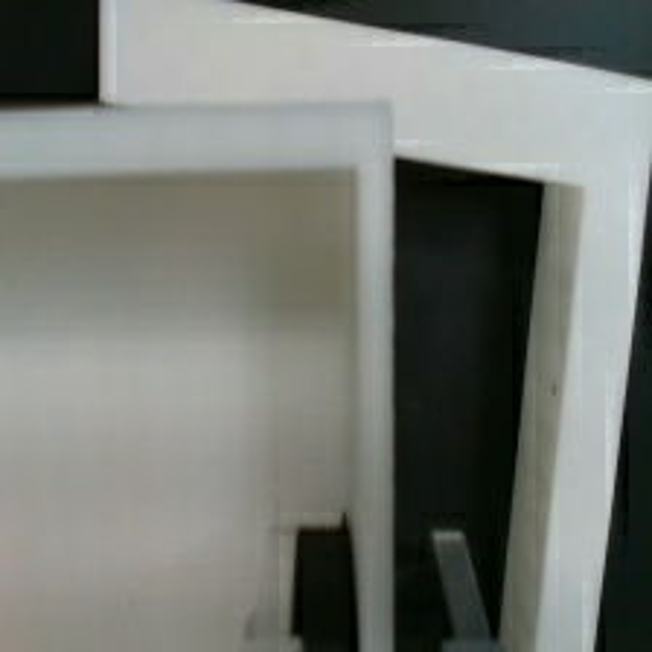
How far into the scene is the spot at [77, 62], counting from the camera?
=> 169 millimeters.
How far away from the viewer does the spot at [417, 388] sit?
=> 179 millimeters.
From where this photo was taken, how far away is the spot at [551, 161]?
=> 140 millimeters.
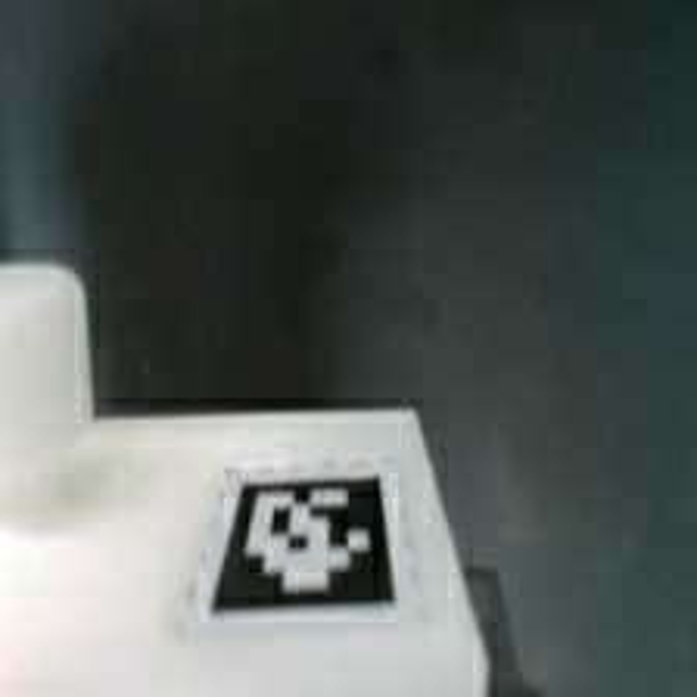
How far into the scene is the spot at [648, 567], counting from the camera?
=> 150 millimeters.
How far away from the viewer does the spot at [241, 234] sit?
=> 130 millimeters.
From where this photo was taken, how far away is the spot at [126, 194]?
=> 128 millimeters.
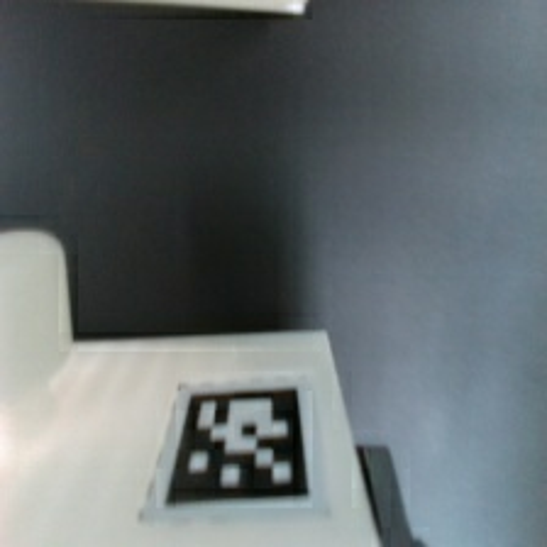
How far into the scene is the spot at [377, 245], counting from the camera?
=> 94 millimeters.
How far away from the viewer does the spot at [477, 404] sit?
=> 101 millimeters.
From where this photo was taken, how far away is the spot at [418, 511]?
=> 105 millimeters.
